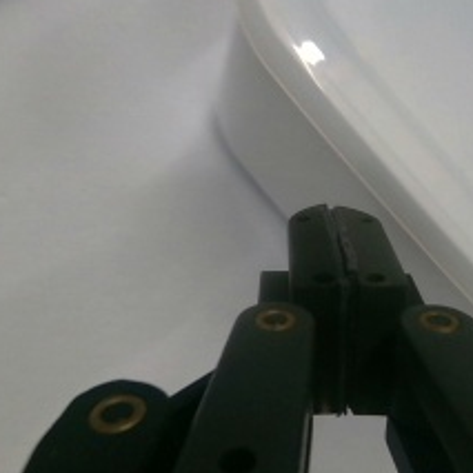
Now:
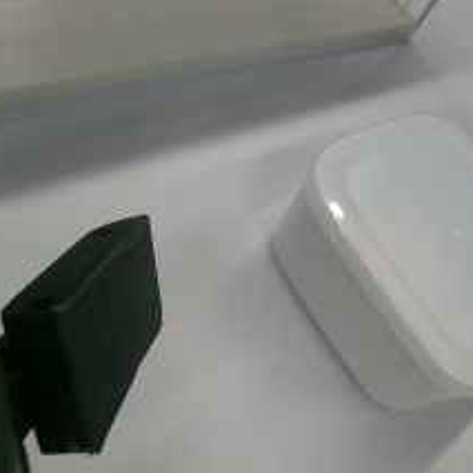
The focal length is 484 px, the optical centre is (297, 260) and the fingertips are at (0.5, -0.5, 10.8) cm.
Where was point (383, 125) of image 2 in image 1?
out of view
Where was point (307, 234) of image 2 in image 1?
[260, 95]
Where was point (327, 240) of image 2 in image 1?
[289, 102]
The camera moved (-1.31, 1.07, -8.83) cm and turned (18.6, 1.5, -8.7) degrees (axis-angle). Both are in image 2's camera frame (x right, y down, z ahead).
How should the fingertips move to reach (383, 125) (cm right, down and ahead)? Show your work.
In image 1: out of view, so can't triangulate
Depth ≈ 22.8 cm
Right of the camera = (x - centre x) · depth / focal length = (383 - 297) · 22.8 / 484 = 4.1 cm
Down from the camera = (y - centre y) · depth / focal length = (125 - 260) · 22.8 / 484 = -6.4 cm
From the fingertips = (right, down, depth) - fingertips = (4.1, -6.4, 22.8) - (0.5, -0.5, 10.8) = (3.6, -5.9, 12.0) cm
Between the fingers? no
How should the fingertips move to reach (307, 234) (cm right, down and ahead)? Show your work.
In image 1: (260, 95)
Lens distortion: small
With the camera's turn undone = (260, 95) rotated by (-18.6, -1.5, 8.7) degrees = (262, 253)
Parallax in x = 262 - 307 = -45 px
Pixels from centre = 262 - 297 = -35 px
Depth = (focal length · move right - pixels from centre · move ahead) / parallax = (484 · (-1.31) - (-35) · (-8.83)) / (-45) = (-634.04 - 309.05) / (-45) = -943.09 / (-45) = 21.0 cm
Right of the camera = (x - centre x) · depth / focal length = (307 - 297) · 21.0 / 484 = 0.4 cm
Down from the camera = (y - centre y) · depth / focal length = (234 - 260) · 21.0 / 484 = -1.1 cm
From the fingertips = (right, down, depth) - fingertips = (0.4, -1.1, 21.0) - (0.5, -0.5, 10.8) = (-0.1, -0.6, 10.2) cm
Between the fingers? no
